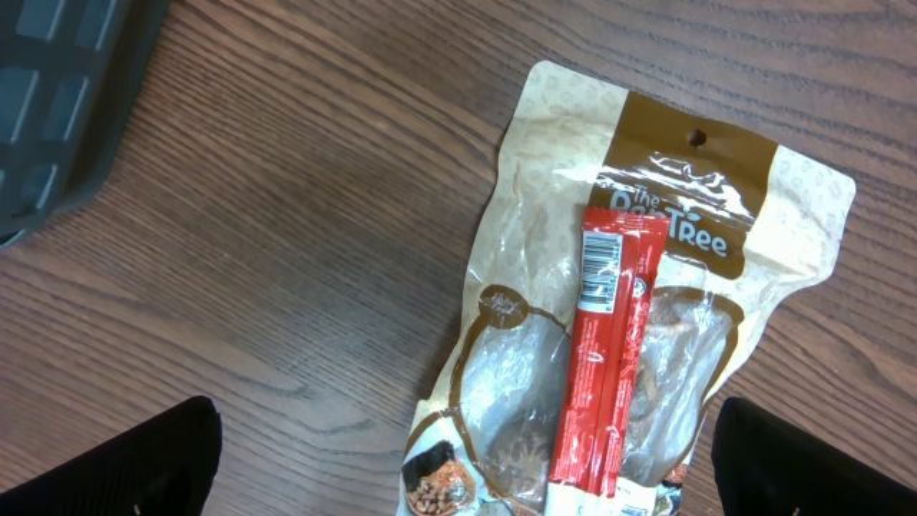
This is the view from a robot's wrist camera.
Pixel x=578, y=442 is 0.04 m above the table.
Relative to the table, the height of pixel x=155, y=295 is 0.00 m.
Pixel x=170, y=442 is 0.16 m above the table.
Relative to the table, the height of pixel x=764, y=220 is 0.02 m.
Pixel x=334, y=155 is 0.00 m above the table.
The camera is 0.22 m above the table.
